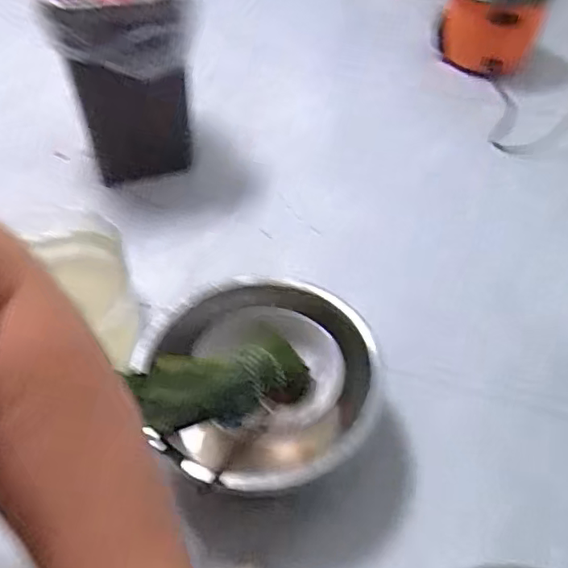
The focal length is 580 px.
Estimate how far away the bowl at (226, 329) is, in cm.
66.0
